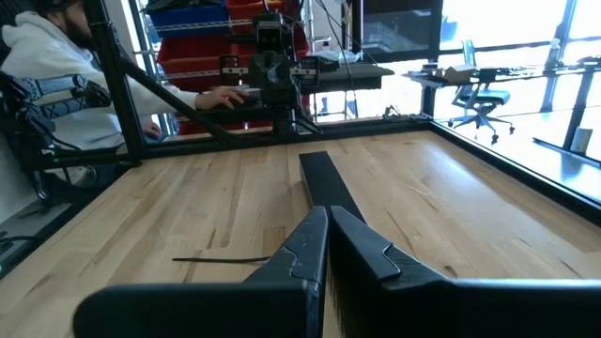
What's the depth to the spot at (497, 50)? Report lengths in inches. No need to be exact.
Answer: 111 inches
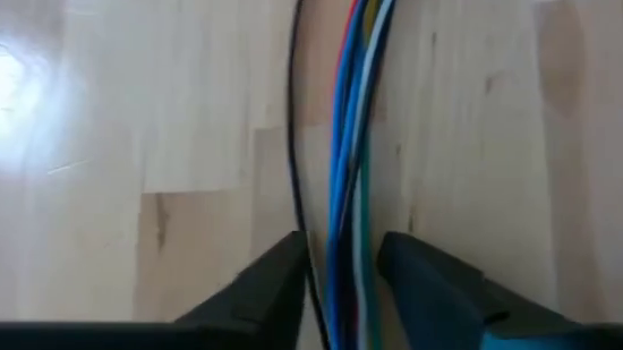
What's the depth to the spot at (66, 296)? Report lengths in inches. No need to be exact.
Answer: 4 inches
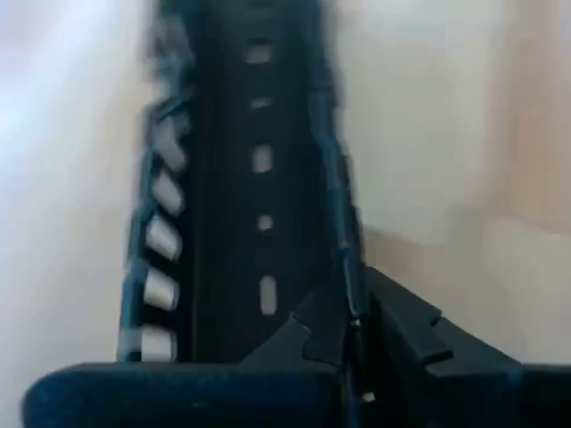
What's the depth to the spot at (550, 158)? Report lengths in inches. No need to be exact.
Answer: 6 inches
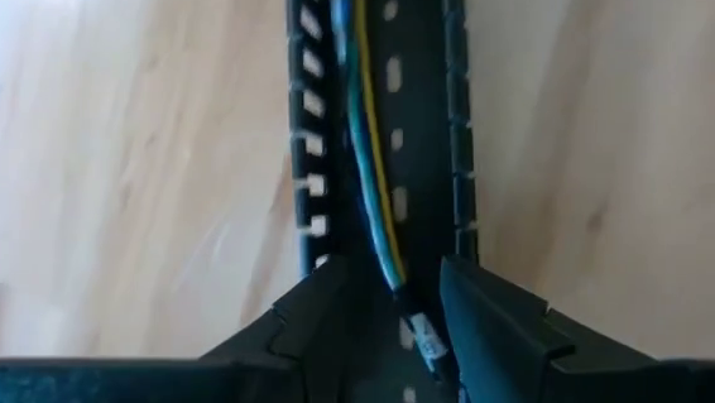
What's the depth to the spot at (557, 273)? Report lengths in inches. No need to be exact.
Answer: 6 inches
